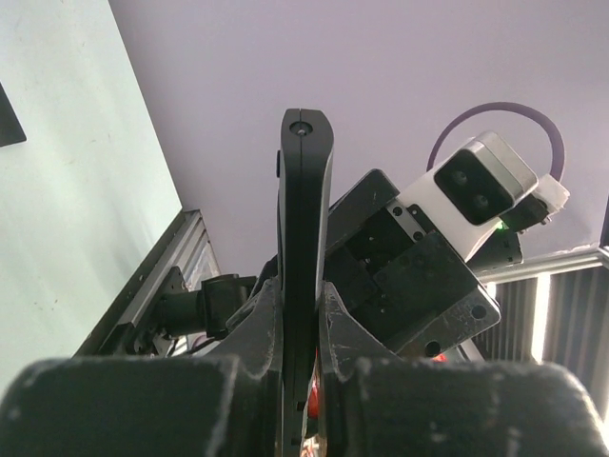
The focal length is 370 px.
the point at 57,185 further from lens than the point at 502,210
yes
the point at 17,307 further from lens than the point at 205,110
no
the point at 300,345 further from lens than the point at 515,329
no
Depth estimate for the point at 520,76, please. Give it in millimeters. No need to be exact.
688
how far away is the point at 17,307 from the point at 57,185
Give it in millimeters. No need to be exact.
135
Measure the point at 300,345 to the point at 502,210, straight line. Give it in millimeters. No need to be exact.
154
What's the straight distance from the point at 520,76 over to the point at 515,329? Give it in millimeters. No need to be exact.
3485
